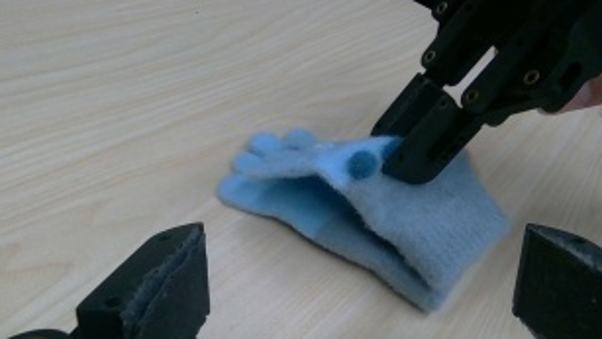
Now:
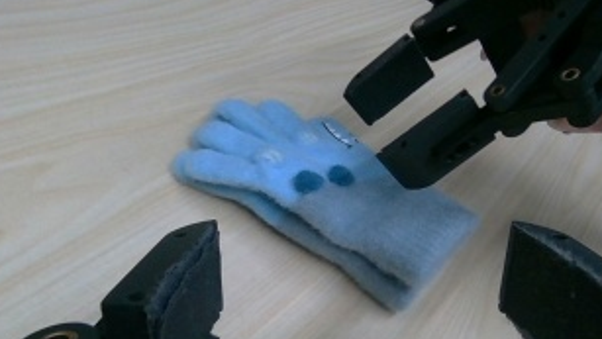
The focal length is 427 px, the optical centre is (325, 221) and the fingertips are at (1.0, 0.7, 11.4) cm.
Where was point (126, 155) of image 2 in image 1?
[171, 188]
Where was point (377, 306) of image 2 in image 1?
[411, 308]
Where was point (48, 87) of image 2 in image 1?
[99, 132]
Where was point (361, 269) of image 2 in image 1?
[394, 273]
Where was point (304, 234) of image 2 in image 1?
[340, 243]
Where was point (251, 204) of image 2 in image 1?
[290, 219]
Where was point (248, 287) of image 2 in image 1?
[288, 301]
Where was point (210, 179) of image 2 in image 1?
[250, 199]
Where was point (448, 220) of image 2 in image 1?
[475, 223]
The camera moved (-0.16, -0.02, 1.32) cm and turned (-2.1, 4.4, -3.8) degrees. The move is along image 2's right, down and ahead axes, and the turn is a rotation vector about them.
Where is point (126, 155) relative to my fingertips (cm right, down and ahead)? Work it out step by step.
In image 1: (171, 188)
Lens distortion: small
Without the rotation = (171, 188) rotated by (2.1, -4.4, 3.8) degrees = (135, 159)
Parallax in x = 135 - 126 = 9 px, too small to triangulate
Estimated depth ≈ 19.2 cm
Right of the camera = (x - centre x) * depth / focal length = (126 - 325) * 19.2 / 427 = -8.9 cm
Down from the camera = (y - centre y) * depth / focal length = (155 - 221) * 19.2 / 427 = -3.0 cm
From the fingertips = (right, down, depth) - fingertips = (-8.9, -3.0, 19.2) - (1.0, 0.7, 11.4) = (-9.9, -3.7, 7.8) cm
Would the fingertips close on that exact spot? no
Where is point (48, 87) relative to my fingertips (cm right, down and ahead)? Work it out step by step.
In image 1: (99, 132)
Lens distortion: small, but there's too little parallax to triangulate reliably
Estimated depth ≈ 20.2 cm
Right of the camera ≈ -13.3 cm
Down from the camera ≈ -6.4 cm
From the fingertips = (right, down, depth) - fingertips = (-13.3, -6.4, 20.2) - (1.0, 0.7, 11.4) = (-14.3, -7.1, 8.8) cm
Would the fingertips close on that exact spot? no
